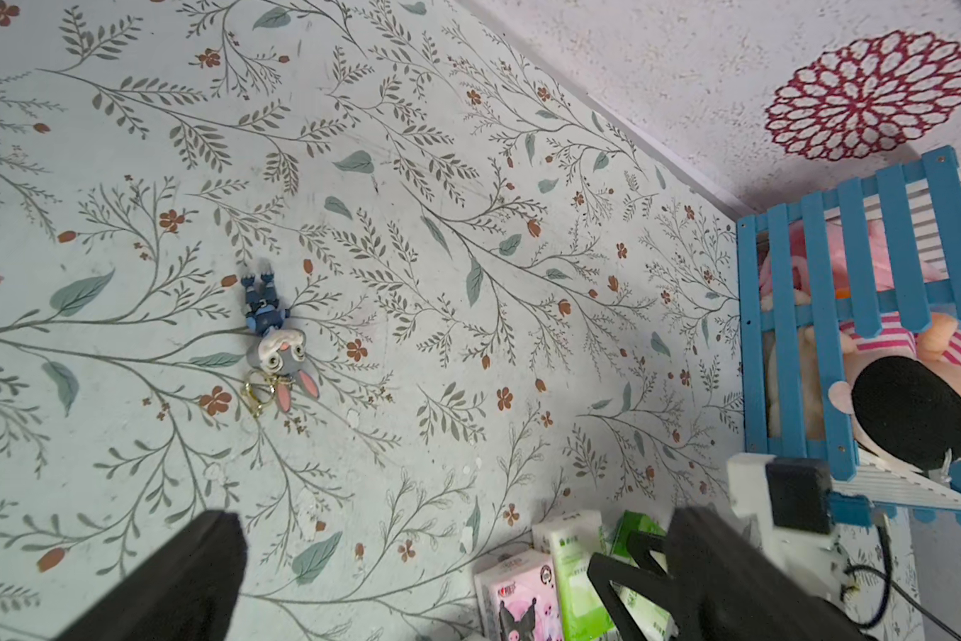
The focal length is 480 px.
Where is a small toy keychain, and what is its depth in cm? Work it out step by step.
Location: (267, 316)
Edge pixels: (271, 271), (276, 402)
Size in the image = sqrt((276 - 271)^2 + (402 - 271)^2) = 131 px
Physical size ≈ 7.8 cm
Depth = focal length * physical size / size in the image = 480 * 7.8 / 131 = 28.6 cm
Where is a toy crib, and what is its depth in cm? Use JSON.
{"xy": [947, 227], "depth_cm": 44.7}
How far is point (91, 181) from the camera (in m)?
0.277
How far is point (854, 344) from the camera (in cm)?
49.8
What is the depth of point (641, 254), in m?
0.524
